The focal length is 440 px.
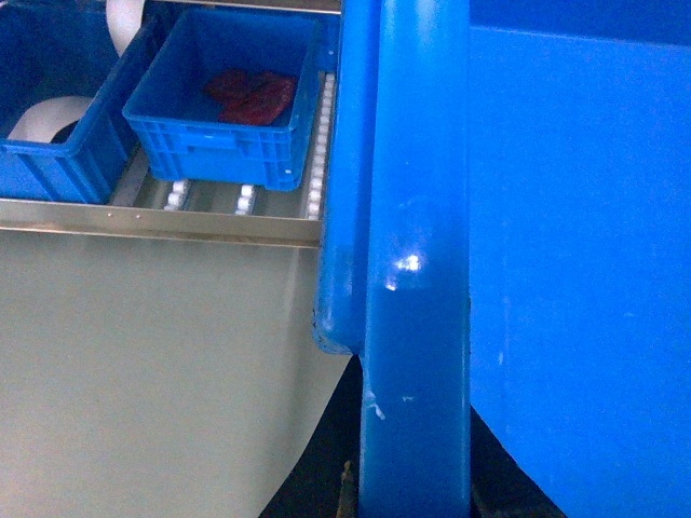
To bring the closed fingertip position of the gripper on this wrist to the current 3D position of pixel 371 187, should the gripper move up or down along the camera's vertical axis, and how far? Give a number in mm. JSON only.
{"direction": "up", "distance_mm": 36}

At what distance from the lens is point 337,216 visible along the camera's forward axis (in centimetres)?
7.7

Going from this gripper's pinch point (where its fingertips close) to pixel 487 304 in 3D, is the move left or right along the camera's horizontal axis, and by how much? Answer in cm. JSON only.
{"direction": "right", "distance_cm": 6.1}

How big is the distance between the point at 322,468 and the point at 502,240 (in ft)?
0.65

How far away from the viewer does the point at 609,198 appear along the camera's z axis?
24.2cm

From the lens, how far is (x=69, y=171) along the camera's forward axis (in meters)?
0.75

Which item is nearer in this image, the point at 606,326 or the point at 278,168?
the point at 606,326

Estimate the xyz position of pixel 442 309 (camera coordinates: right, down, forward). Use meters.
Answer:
(0.013, 0.006, 0.066)

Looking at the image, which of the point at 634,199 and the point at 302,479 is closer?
the point at 302,479

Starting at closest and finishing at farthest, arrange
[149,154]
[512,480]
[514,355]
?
[512,480] < [514,355] < [149,154]

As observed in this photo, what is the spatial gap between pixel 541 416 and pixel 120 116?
911 millimetres

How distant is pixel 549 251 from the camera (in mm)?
235

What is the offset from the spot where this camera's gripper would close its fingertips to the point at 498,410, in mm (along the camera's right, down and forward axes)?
(61, 46, 112)

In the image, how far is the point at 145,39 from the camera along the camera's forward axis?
96.6cm

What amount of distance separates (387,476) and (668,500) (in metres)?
0.23

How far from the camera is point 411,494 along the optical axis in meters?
0.06

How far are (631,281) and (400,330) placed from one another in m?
0.22

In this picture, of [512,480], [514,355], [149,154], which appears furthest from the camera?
[149,154]

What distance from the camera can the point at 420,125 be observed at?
0.07 metres

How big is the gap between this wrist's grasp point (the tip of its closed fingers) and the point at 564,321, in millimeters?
161

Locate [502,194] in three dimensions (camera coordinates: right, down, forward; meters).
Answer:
(0.081, -0.041, 0.241)

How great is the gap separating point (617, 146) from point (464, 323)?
0.24 metres

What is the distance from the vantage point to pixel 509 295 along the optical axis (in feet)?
0.76

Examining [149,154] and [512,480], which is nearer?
[512,480]

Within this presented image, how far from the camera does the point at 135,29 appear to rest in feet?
3.15

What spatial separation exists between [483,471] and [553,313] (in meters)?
0.19

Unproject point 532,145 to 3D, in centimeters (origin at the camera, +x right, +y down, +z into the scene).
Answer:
(10.0, -7.0, 24.6)
